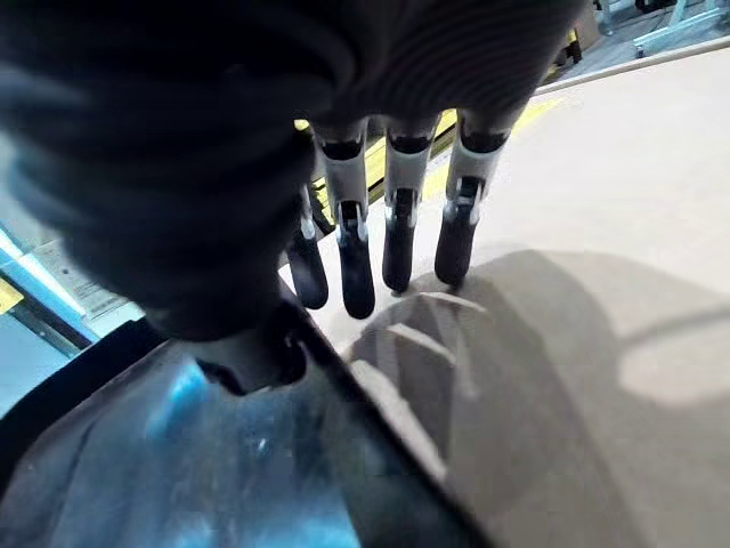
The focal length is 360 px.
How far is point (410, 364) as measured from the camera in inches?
4.02

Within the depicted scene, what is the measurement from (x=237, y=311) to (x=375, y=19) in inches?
2.49

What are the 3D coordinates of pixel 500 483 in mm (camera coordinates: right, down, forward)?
(28, 36, 68)

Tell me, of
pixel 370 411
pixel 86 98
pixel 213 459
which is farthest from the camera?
pixel 213 459

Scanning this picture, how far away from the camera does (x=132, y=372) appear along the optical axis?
0.685 feet

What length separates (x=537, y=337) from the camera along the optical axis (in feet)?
0.302

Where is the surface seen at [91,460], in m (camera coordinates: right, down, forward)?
(-0.105, 0.070, 0.149)

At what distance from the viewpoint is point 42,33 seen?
0.147ft

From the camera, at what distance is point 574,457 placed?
63 millimetres

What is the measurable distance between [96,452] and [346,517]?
130 millimetres

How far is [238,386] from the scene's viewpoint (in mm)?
103

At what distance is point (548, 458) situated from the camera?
6.6cm

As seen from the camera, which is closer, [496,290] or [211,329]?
[211,329]

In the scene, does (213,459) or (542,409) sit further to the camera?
(213,459)

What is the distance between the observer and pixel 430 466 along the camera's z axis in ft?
0.251

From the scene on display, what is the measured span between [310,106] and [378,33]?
0.64 inches

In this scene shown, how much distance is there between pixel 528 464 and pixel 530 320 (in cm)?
4.2

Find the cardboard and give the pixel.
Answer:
[593,287]
